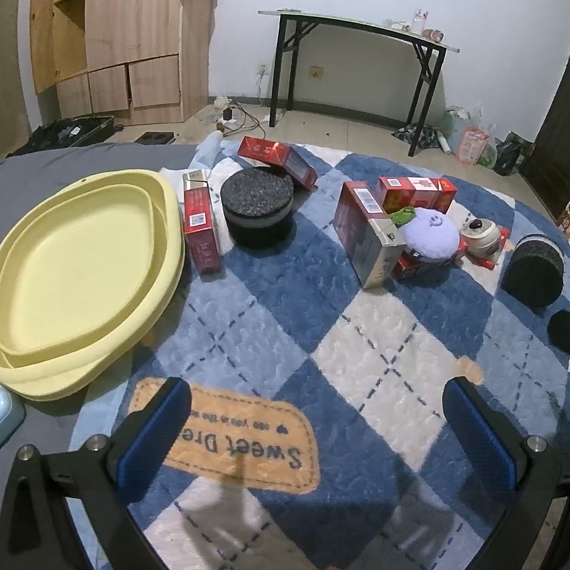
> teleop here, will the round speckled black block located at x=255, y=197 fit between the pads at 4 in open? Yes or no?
yes
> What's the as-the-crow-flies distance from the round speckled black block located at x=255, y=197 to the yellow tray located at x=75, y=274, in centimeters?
Looks like 19.9 cm.
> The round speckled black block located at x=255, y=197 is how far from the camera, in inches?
Somewhere near 9.1 in.
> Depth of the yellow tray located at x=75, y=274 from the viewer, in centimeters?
Estimated at 21.8 cm.
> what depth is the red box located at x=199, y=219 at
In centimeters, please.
The red box located at x=199, y=219 sits about 20.3 cm away.
